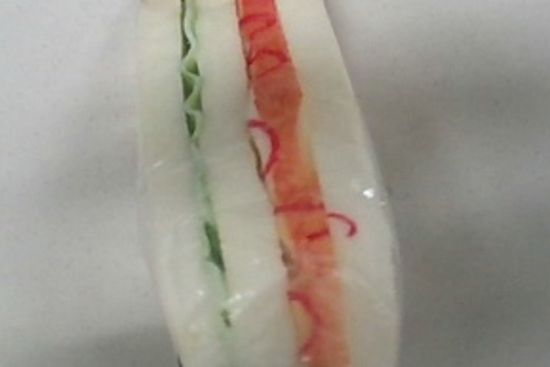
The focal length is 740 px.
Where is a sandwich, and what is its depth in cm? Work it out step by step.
Position in the image: (269, 250)
Opposite edges: (161, 293), (394, 239)
Apparent size = √((394 − 161)² + (293 − 239)²) = 239 px
True size ≈ 4.4 cm
Distance = focal length × true size / apparent size = 740 × 4.4 / 239 = 13.6 cm
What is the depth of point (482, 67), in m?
0.214
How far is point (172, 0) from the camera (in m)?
0.191
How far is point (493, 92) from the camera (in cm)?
21.6
